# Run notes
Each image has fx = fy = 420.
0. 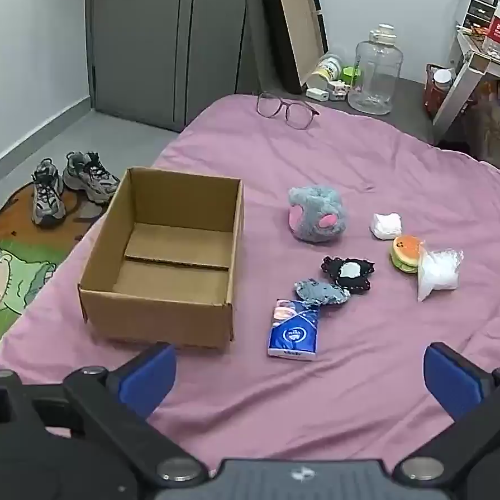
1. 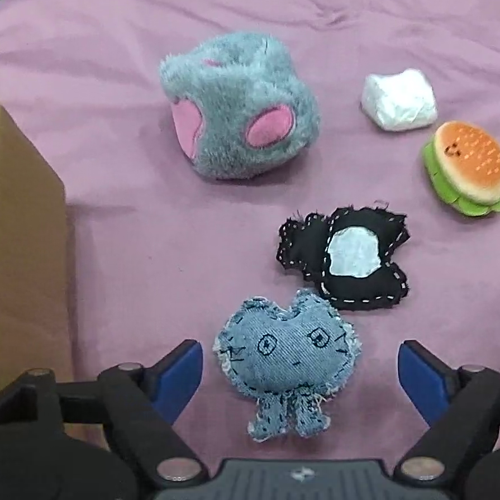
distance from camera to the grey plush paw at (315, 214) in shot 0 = 0.558 m.
